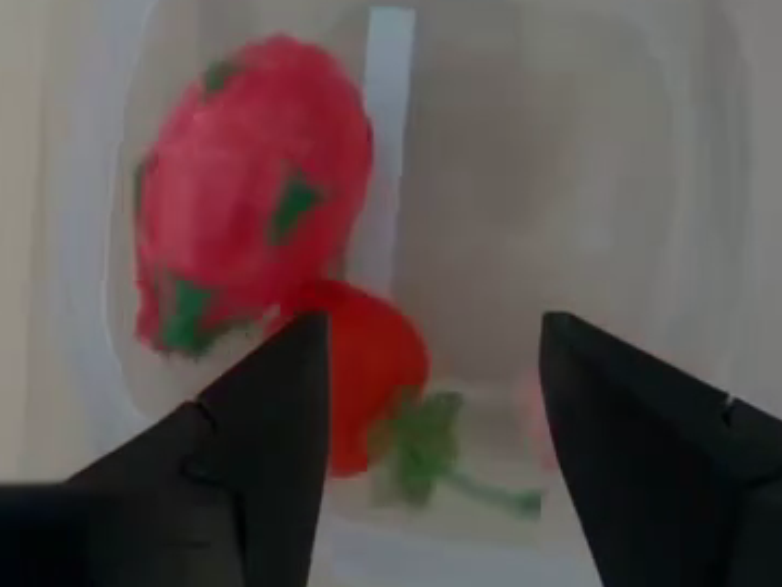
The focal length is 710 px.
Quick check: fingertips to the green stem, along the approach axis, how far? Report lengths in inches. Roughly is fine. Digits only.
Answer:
2
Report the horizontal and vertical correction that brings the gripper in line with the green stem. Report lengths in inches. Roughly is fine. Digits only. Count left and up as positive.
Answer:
-1, -3
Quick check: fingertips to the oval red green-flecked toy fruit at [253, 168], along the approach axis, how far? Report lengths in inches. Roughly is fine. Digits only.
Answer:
2
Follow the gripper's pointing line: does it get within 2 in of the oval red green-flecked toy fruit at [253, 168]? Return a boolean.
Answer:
True
